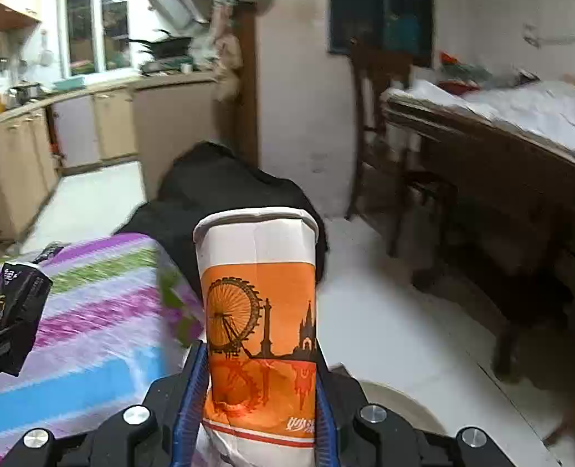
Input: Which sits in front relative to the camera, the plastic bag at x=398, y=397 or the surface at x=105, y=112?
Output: The plastic bag at x=398, y=397 is closest.
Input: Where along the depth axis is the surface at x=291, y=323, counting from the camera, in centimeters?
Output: About 9.6 cm.
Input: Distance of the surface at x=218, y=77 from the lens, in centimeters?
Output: Close to 144.0 cm.
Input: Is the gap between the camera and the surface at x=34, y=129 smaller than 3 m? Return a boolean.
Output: True
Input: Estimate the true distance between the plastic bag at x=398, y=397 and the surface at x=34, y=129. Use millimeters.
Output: The distance is about 2640 mm.
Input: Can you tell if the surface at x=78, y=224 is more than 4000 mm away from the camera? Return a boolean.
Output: False
